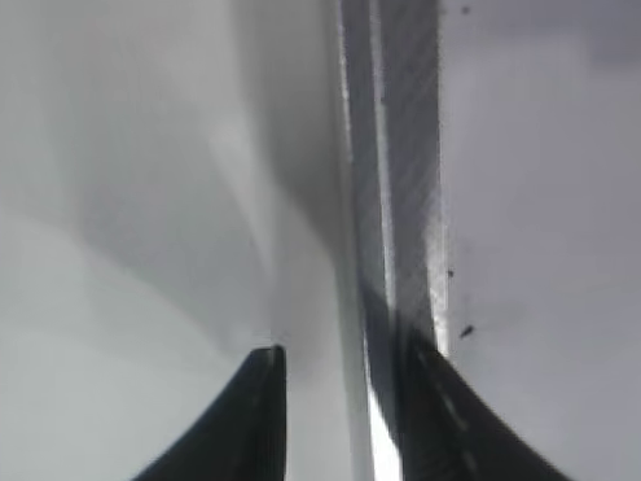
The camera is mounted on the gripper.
From the camera's viewpoint, the farther of the spot at pixel <0, 53> and the spot at pixel <592, 390> is the spot at pixel <592, 390>.
From the lens, the spot at pixel <382, 232> is about twelve centimetres away.
From the spot at pixel <211, 361> to the spot at pixel <592, 390> it is eight centimetres.
The spot at pixel <260, 183> and the spot at pixel <203, 157> sit about one centimetre from each other.
